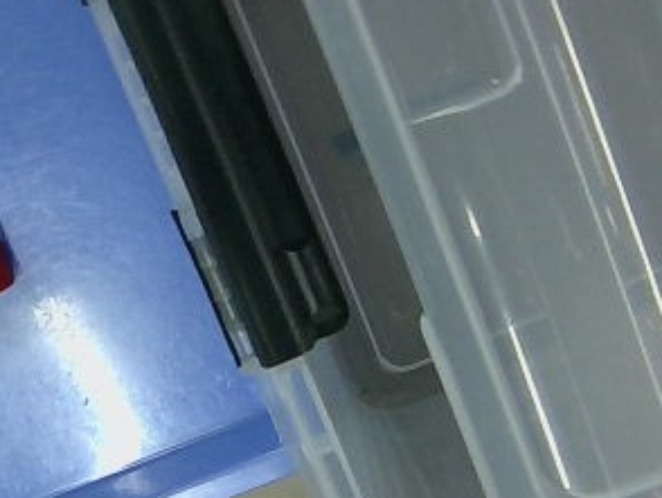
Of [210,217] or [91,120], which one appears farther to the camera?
[91,120]

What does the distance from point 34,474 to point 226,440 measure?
9.4 centimetres

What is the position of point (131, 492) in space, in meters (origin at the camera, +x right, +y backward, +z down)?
(-0.093, -0.479, 0.114)

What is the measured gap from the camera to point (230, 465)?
474mm

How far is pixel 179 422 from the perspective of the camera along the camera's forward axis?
490 millimetres

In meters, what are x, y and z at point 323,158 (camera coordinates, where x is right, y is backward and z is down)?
(-0.004, -0.482, -0.041)

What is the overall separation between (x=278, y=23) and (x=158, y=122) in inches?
6.68

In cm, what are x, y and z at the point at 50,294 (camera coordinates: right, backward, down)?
(-13.1, -47.7, 2.1)

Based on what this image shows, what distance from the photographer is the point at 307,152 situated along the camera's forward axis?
0.480 m

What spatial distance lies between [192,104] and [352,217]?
0.189 meters

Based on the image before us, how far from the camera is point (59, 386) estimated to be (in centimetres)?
48.2

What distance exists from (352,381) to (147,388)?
0.097m

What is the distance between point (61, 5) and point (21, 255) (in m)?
0.116

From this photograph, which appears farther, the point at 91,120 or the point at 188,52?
the point at 91,120

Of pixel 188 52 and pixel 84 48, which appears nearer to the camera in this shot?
pixel 188 52

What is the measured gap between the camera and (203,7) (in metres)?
0.311

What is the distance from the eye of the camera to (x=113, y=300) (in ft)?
1.577

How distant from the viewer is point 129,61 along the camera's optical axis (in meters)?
0.314

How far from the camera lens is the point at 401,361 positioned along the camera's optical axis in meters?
0.496

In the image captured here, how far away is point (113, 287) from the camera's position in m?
0.480

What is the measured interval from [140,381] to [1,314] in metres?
0.073
